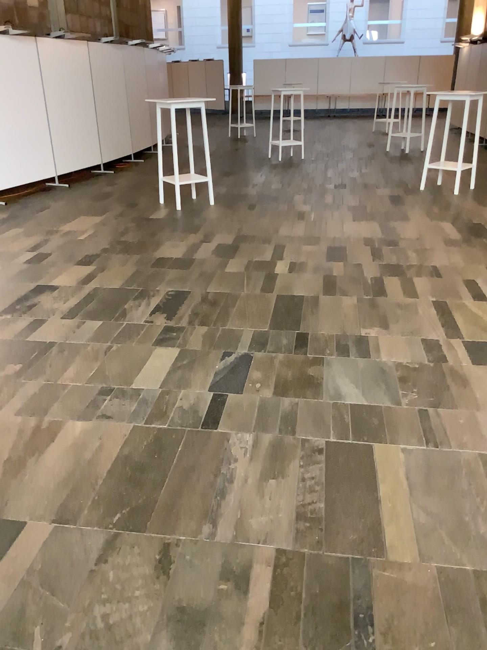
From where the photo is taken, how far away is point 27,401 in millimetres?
2631

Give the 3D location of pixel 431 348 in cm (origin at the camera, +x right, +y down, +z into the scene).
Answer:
(107, 17, 306)

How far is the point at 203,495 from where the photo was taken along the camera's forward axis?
6.62 ft

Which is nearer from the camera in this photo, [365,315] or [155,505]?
[155,505]

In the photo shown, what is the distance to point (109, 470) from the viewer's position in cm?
216

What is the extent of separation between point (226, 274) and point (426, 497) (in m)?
2.57

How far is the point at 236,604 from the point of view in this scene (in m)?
1.60

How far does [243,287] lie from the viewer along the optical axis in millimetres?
3963

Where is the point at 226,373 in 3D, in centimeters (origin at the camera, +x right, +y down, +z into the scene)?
(-9, 29, 284)

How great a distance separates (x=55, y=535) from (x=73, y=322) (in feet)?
5.94

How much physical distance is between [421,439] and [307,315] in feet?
4.49

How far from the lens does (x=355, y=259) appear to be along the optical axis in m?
4.48

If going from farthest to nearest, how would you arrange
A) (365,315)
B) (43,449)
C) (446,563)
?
(365,315), (43,449), (446,563)

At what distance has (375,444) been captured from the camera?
7.45ft

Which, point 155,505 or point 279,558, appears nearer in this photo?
point 279,558

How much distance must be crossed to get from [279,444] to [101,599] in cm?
94

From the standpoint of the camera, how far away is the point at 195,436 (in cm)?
235

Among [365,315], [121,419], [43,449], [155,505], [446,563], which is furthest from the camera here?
[365,315]

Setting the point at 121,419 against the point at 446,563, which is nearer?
the point at 446,563

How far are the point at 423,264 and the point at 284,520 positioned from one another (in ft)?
9.90

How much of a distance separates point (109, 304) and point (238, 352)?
3.77ft

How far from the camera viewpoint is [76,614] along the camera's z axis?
5.17ft

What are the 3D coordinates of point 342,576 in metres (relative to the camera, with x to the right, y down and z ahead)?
(0.31, 0.80, 1.68)
